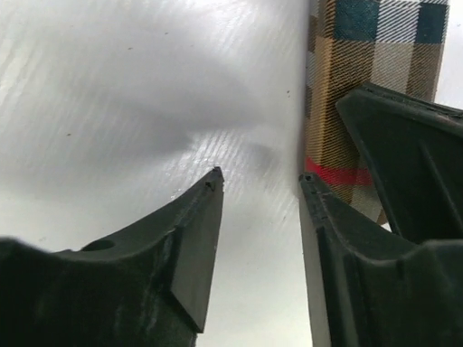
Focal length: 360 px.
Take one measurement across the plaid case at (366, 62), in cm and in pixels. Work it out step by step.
Actual size ≈ 6.1 cm
Edge pixels: (307, 58), (439, 69)
Apparent size = √((439 - 307)² + (69 - 58)²) = 132 px
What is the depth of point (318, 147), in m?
0.17
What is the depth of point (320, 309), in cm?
8.3
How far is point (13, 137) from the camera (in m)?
0.13
